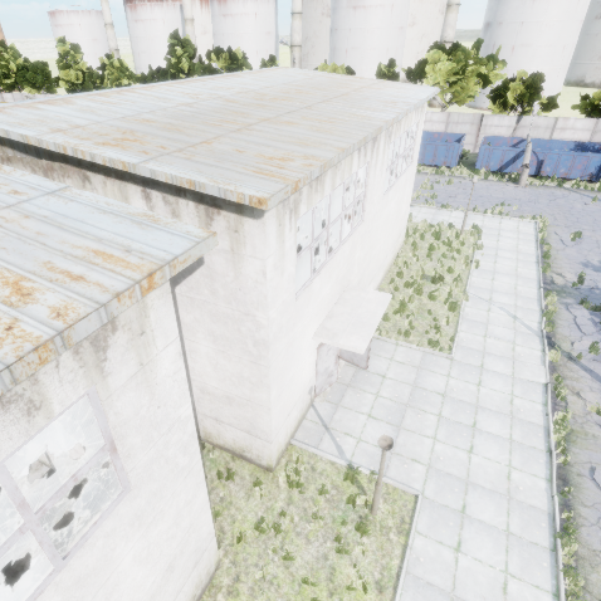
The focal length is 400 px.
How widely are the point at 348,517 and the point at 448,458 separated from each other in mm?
3529

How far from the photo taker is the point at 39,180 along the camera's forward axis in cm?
599

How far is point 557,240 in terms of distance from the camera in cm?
2464

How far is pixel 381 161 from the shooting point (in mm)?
14211

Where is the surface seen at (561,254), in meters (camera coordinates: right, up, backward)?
(14.08, 2.52, -23.12)

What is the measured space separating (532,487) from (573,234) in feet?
61.5

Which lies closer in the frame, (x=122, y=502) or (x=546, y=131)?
(x=122, y=502)

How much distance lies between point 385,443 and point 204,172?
21.1ft

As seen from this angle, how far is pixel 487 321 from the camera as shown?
1769 cm

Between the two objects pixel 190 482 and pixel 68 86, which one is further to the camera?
pixel 68 86

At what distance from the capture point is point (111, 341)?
445 cm

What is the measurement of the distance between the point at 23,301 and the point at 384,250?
16.5 metres

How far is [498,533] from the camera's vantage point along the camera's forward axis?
33.6 ft

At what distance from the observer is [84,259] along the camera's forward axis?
4318mm

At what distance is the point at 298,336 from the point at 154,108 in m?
7.43

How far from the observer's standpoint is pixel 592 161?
33.1m

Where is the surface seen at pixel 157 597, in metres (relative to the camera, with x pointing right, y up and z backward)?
(-2.51, -5.19, -6.91)

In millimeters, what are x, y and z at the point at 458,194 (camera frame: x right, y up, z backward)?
(11864, 8117, -31612)

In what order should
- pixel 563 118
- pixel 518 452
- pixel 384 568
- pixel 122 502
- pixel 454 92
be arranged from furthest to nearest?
1. pixel 454 92
2. pixel 563 118
3. pixel 518 452
4. pixel 384 568
5. pixel 122 502

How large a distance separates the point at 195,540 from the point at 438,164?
37238 millimetres

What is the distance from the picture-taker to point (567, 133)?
38593 mm

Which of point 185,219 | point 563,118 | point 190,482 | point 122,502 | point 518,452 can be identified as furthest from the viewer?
point 563,118

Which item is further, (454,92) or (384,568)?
(454,92)
